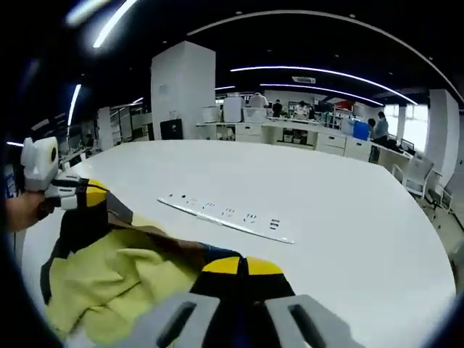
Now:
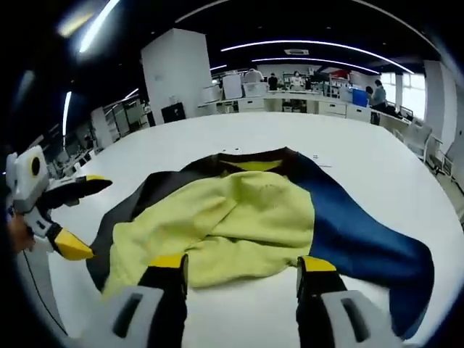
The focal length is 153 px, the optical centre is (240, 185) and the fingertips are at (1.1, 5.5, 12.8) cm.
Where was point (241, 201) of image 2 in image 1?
[141, 282]
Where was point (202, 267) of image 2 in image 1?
[101, 329]
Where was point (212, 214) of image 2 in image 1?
[107, 288]
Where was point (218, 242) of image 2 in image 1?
[113, 313]
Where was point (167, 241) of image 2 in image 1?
[77, 294]
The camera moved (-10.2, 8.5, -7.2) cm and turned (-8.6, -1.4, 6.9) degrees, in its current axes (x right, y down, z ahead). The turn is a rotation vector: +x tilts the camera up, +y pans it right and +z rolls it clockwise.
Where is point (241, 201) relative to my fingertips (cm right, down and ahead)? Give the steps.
Same point in image 1: (141, 282)
Lens distortion: too large to triangulate
Estimated depth ≈ 21.6 cm
Right of the camera = (x − centre x) × depth ÷ focal length = (241 − 240) × 21.6 ÷ 153 = 0.1 cm
Down from the camera = (y − centre y) × depth ÷ focal length = (201 − 185) × 21.6 ÷ 153 = 2.3 cm
From the fingertips = (right, down, depth) − fingertips = (0.1, 2.3, 21.6) − (1.1, 5.5, 12.8) = (-1.0, -3.2, 8.8) cm
Between the fingers? no
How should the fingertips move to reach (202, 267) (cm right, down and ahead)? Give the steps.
Same point in image 1: (101, 329)
Lens distortion: too large to triangulate
Estimated depth ≈ 14.5 cm
Right of the camera ≈ -4.0 cm
Down from the camera ≈ 8.9 cm
From the fingertips = (right, down, depth) − fingertips = (-4.0, 8.9, 14.5) − (1.1, 5.5, 12.8) = (-5.1, 3.4, 1.7) cm
Between the fingers? no
